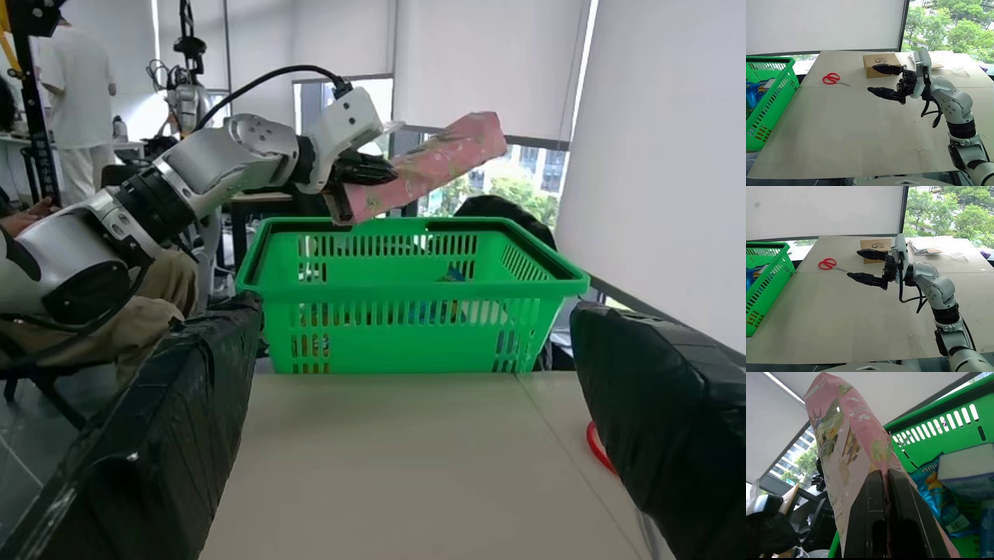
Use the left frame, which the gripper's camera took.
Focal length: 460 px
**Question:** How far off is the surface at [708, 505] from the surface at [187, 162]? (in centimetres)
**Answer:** 35.8

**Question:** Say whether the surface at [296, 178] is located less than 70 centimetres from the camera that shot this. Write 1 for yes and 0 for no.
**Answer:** 1

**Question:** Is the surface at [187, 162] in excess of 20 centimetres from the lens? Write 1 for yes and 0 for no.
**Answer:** 1

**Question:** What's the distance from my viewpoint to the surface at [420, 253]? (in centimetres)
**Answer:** 75.6

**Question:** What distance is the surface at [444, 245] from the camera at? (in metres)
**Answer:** 0.753

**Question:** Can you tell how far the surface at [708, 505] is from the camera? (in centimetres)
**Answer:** 6.2

